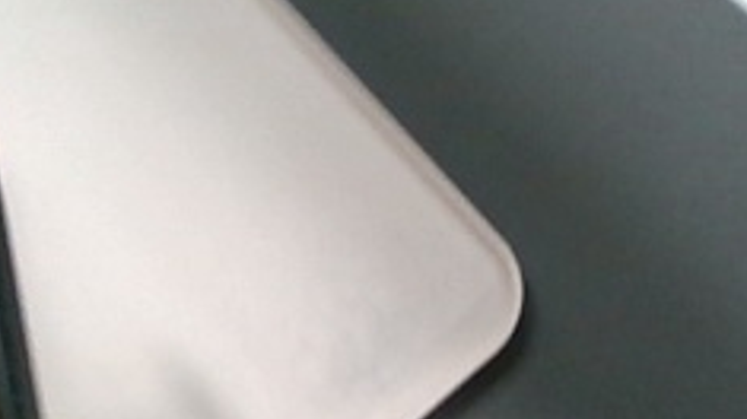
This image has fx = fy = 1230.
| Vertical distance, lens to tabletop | 53.3 cm |
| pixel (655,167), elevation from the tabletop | 0.0 cm |
